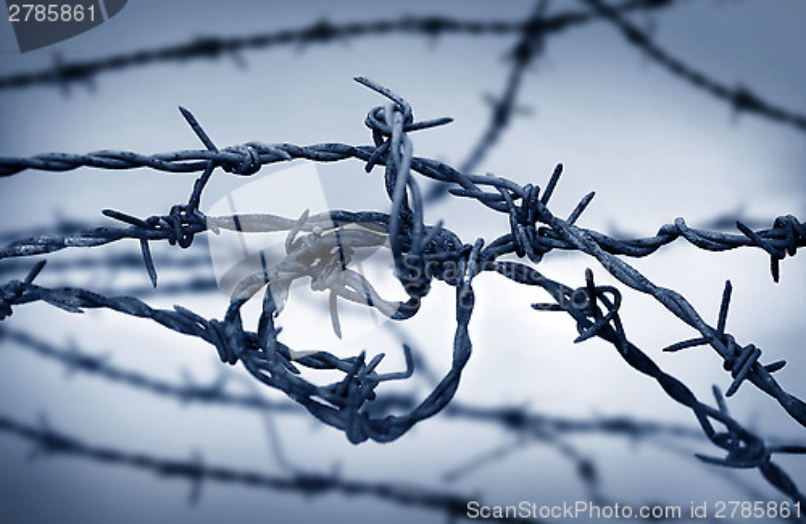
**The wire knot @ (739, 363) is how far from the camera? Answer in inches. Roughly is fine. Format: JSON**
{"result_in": 15}

